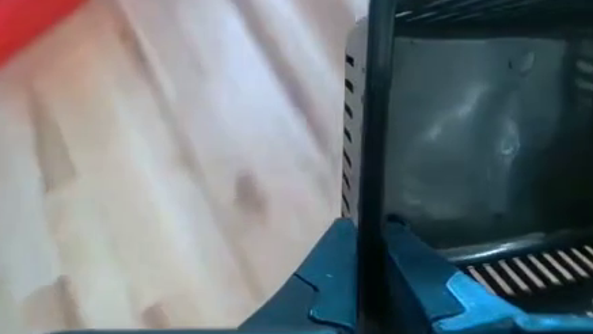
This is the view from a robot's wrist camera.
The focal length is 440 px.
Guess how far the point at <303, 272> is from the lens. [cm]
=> It's roughly 7.5 centimetres from the lens.
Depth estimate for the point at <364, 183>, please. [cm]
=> Roughly 9.0 centimetres from the viewpoint.
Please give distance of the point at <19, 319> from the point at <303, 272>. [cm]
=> Just about 36.2 centimetres.
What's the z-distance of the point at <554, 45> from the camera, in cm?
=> 16.5 centimetres.
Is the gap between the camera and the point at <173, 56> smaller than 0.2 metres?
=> no
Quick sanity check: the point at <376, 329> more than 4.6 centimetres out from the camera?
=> yes
